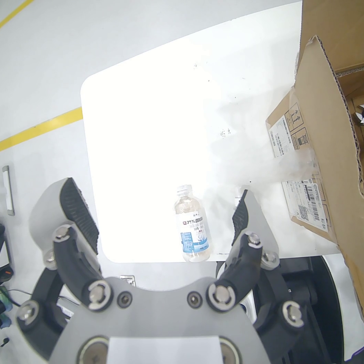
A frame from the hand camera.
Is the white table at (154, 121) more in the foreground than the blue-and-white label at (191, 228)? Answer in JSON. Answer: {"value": false}
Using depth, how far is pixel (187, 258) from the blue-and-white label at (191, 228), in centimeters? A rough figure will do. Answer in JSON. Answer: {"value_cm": 7}
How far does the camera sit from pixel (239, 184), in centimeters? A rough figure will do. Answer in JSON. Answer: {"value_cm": 42}
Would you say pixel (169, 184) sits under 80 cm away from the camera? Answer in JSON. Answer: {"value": true}
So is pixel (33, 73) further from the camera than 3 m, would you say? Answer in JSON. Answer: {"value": false}
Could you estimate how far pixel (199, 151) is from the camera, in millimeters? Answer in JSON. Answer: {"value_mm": 432}
